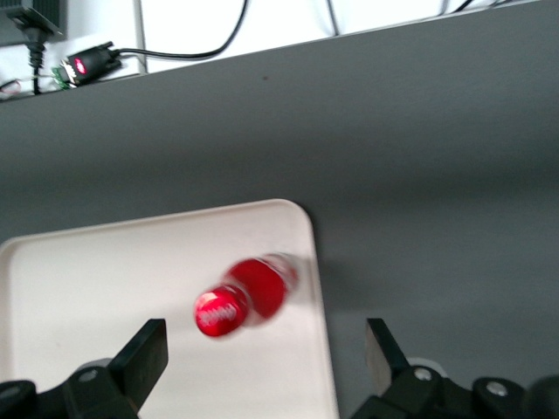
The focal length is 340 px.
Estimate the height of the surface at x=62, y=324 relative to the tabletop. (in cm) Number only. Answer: 0.0
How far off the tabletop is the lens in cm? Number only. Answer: 36.2
